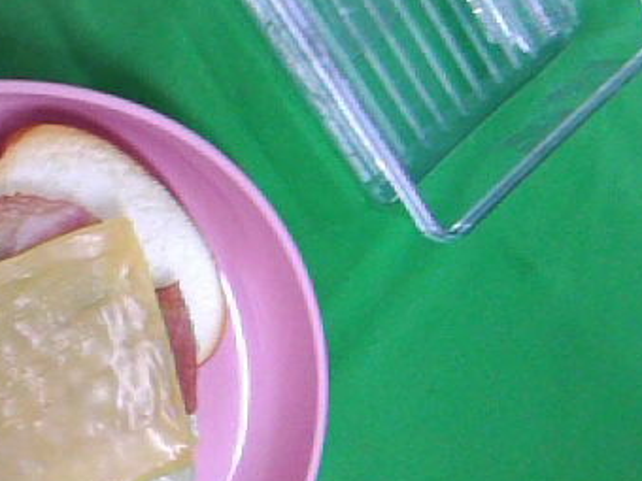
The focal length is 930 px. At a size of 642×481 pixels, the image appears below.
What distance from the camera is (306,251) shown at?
0.351m

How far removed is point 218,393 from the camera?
0.328 meters

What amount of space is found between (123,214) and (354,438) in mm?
135

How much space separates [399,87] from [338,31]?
34 millimetres

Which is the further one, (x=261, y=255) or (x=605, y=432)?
(x=605, y=432)

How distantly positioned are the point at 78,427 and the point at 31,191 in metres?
0.072

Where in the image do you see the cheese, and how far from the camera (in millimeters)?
(61, 376), 286 millimeters

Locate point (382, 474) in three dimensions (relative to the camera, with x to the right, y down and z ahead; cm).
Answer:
(2.4, 8.9, 37.7)

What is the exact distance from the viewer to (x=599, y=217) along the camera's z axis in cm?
41.2

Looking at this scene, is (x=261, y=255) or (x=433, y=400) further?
(x=433, y=400)

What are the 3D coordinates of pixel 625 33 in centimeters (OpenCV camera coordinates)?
(12.4, -8.4, 37.1)

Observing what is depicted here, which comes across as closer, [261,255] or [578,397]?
[261,255]

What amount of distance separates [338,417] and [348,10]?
0.507ft

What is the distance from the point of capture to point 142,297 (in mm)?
289

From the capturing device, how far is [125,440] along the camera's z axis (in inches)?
11.49

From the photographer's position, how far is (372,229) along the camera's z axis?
362 millimetres

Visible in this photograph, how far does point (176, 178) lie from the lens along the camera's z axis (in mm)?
309

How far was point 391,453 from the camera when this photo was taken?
1.240 feet
